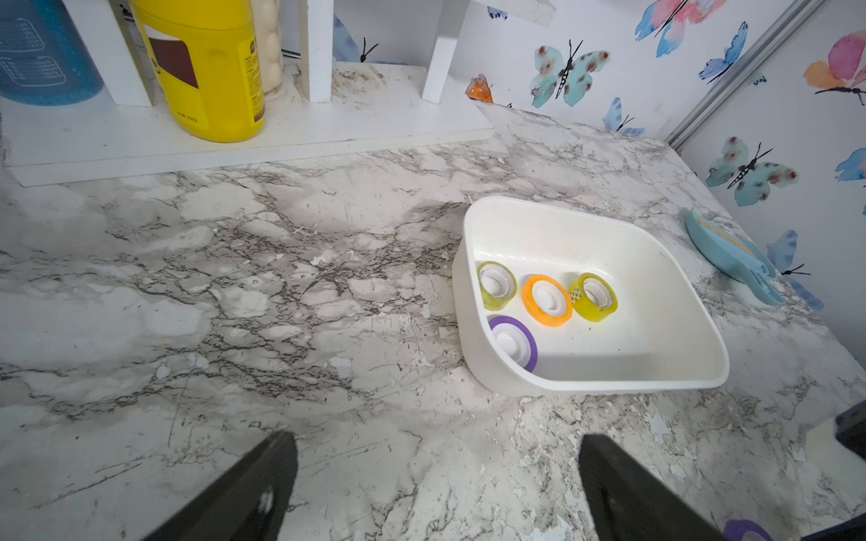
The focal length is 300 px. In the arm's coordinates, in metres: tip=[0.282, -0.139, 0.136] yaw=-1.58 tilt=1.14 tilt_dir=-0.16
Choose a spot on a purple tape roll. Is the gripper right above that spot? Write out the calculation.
Purple tape roll: pixel (503, 320)
Going straight down, the gripper lands at: (374, 484)
Error right in the image ≈ 0.100 m
Error up in the image ≈ 0.118 m
Image right, in the arm's axes = (cos(yaw), sin(yaw)) = (cos(-1.58), sin(-1.58)) = (-0.009, -1.000)
Image up, in the arm's axes = (-sin(yaw), cos(yaw)) = (1.000, -0.009)
Move = error right · image right + error up · image up = 0.100 · (-0.009, -1.000) + 0.118 · (1.000, -0.009) = (0.117, -0.101) m
Target = tip + move = (0.282, -0.139) + (0.117, -0.101) = (0.399, -0.240) m
Distance to move = √(0.117² + (-0.101)²) = 0.155 m
Lined up (within 0.02 m)? 0.155 ≥ 0.02, so no
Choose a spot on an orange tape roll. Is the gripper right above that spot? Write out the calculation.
Orange tape roll: pixel (545, 301)
Going straight down, the gripper lands at: (374, 484)
Error right in the image ≈ 0.152 m
Error up in the image ≈ 0.147 m
Image right, in the arm's axes = (cos(yaw), sin(yaw)) = (cos(-1.58), sin(-1.58)) = (-0.009, -1.000)
Image up, in the arm's axes = (-sin(yaw), cos(yaw)) = (1.000, -0.009)
Move = error right · image right + error up · image up = 0.152 · (-0.009, -1.000) + 0.147 · (1.000, -0.009) = (0.146, -0.153) m
Target = tip + move = (0.282, -0.139) + (0.146, -0.153) = (0.428, -0.292) m
Distance to move = √(0.146² + (-0.153)²) = 0.211 m
Lined up (within 0.02 m)? 0.211 ≥ 0.02, so no
